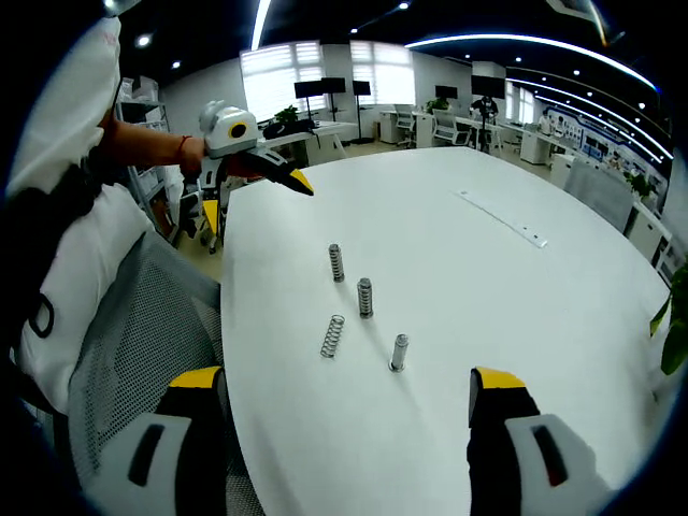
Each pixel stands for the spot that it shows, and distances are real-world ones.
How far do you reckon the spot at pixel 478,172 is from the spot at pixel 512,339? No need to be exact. ~693 millimetres
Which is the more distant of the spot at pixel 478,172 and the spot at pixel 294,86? I'd go with the spot at pixel 294,86.
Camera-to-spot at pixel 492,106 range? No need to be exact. I'd estimate 2754 millimetres.
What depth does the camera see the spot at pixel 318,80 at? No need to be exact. Looks like 3368 millimetres.
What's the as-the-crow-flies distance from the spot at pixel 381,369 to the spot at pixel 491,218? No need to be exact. My estimate is 419 millimetres.
